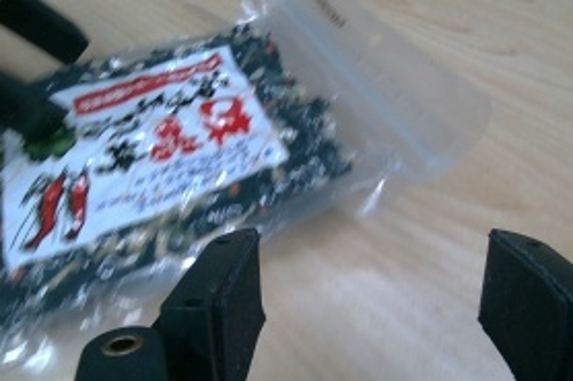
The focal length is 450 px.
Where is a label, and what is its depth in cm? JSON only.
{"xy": [178, 136], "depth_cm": 20.4}
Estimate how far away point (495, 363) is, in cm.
16.3
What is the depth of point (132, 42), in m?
0.277
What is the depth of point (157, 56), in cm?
23.6
